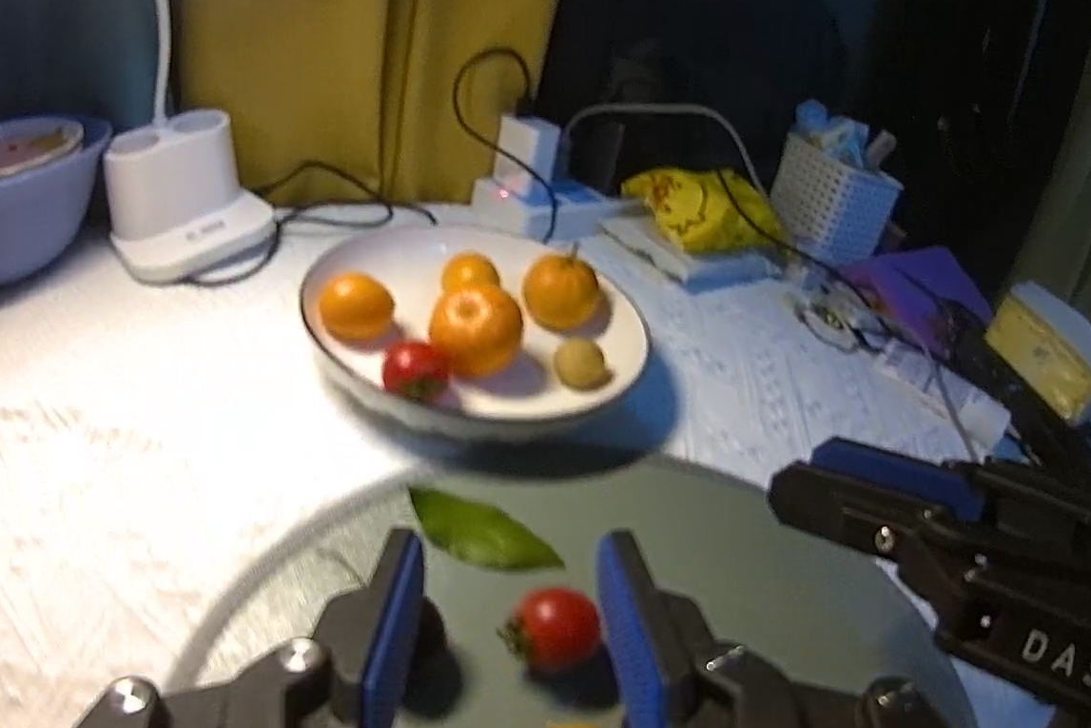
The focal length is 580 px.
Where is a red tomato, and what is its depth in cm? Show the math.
Pixel: (418, 370)
Edges: (384, 364), (449, 377)
Size in the image = sqrt((449 - 384)^2 + (377 - 364)^2) = 66 px
Real size ≈ 2.8 cm
Distance from the camera = focal length * real size / size in the image = 580 * 2.8 / 66 = 24.6 cm
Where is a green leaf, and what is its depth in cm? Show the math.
Pixel: (476, 534)
Edges: (418, 517), (561, 558)
Size in the image = sqrt((561 - 418)^2 + (558 - 517)^2) = 149 px
Real size ≈ 5.5 cm
Distance from the camera = focal length * real size / size in the image = 580 * 5.5 / 149 = 21.4 cm
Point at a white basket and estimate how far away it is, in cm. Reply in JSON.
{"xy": [835, 211], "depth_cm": 45.2}
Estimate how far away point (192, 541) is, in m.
0.184
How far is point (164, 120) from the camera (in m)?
0.299
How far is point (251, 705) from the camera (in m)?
0.066
